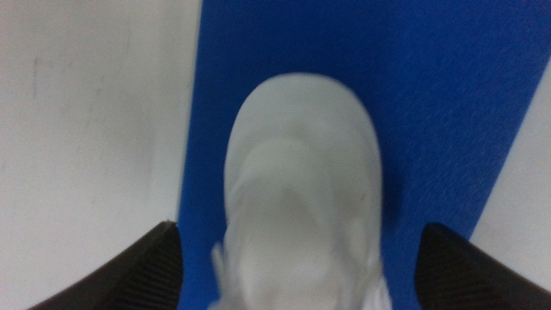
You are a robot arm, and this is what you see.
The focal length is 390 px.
[INFO] depth to the mat seen at <448, 102>: 11.6 centimeters
[INFO] the shoe seen at <300, 172> depth from viewpoint: 11.7 centimeters
[INFO] range to pixel <204, 62>: 12.8 centimeters
[INFO] pixel <190, 111> distance to camera: 13.3 centimeters
[INFO] pixel <315, 196> depth estimate: 11.6 centimeters
[INFO] camera-to-pixel <304, 288> distance: 11.1 centimeters
[INFO] estimated depth of pixel <46, 176>: 15.2 centimeters
[INFO] camera range to pixel <268, 78>: 12.5 centimeters
